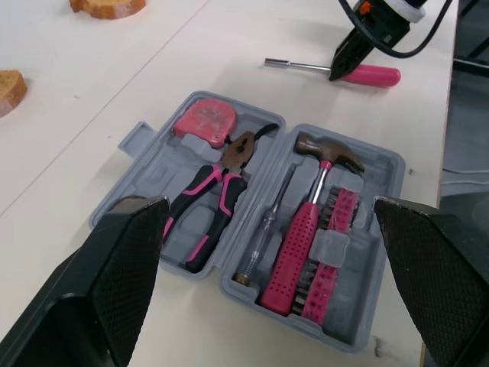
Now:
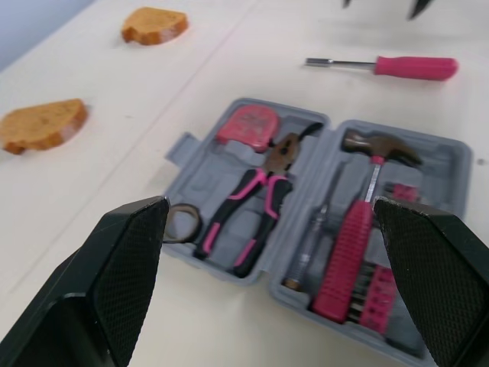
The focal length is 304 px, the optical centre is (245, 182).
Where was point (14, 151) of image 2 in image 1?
out of view
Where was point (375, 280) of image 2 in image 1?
[317, 276]
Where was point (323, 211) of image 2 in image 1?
[274, 210]
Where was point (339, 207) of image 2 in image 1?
[289, 207]
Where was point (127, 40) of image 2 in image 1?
[76, 10]
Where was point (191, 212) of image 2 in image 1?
hidden
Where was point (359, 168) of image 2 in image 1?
[309, 171]
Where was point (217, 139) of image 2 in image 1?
[173, 131]
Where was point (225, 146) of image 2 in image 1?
[182, 139]
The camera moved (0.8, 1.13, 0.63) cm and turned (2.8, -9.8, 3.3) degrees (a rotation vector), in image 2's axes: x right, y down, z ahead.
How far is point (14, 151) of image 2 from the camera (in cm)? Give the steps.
Match in image 1: out of view, so can't triangulate
Estimated depth ≈ 40.8 cm
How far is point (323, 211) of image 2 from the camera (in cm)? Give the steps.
Match in image 1: (274, 210)
Lens distortion: small
Without the rotation = (274, 210) rotated by (-2.8, 9.8, -3.3) degrees = (330, 223)
Disparity in y = 223 - 211 = 12 px
Pixels from centre = 223 - 182 = 41 px
Depth = (focal length × move down - pixels from centre × move ahead) / disparity = (304 × 1.13 - 41 × 0.63) / 12 = (343.52 - 25.83) / 12 = 317.69 / 12 = 26.5 cm
